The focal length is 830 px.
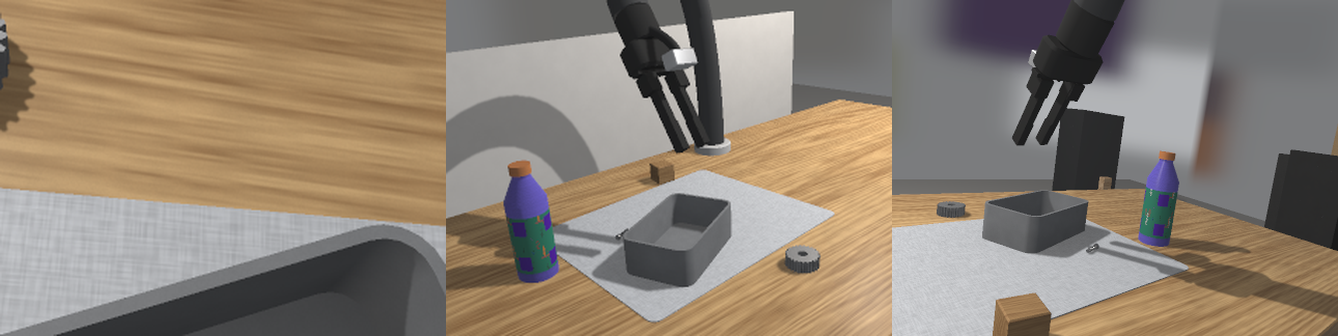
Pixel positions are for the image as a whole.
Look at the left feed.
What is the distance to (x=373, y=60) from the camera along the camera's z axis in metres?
0.341

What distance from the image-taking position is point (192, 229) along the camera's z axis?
0.968 ft

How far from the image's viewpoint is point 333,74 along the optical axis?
335 millimetres

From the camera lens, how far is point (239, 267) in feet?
0.759

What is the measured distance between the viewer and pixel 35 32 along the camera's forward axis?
0.320m

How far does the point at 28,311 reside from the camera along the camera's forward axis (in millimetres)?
272

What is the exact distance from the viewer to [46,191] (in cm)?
29.3

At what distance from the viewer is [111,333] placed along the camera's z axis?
0.236 metres
